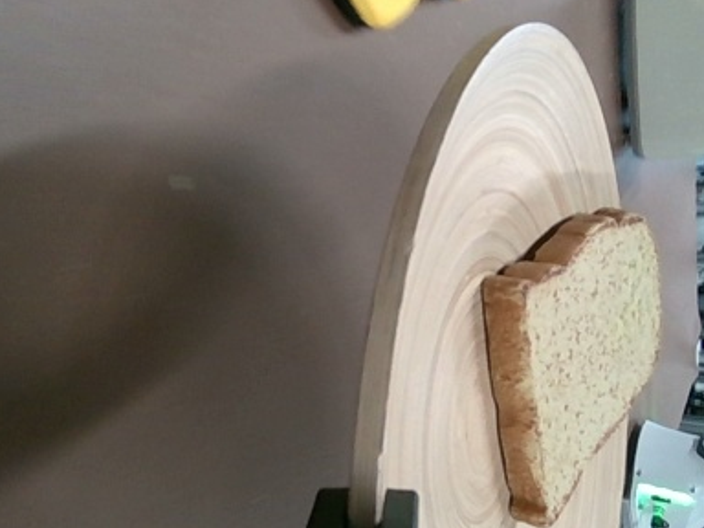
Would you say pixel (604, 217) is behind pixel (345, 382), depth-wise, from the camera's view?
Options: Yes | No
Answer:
No
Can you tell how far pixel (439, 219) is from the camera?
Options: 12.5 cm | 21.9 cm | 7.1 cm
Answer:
21.9 cm
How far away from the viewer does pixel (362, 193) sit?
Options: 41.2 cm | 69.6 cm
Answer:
41.2 cm
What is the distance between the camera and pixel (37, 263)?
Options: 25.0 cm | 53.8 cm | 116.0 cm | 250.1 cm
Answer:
25.0 cm
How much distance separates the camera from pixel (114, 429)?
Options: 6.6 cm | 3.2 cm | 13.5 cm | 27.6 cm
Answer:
27.6 cm
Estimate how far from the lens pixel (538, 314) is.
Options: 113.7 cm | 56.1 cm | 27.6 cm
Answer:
27.6 cm
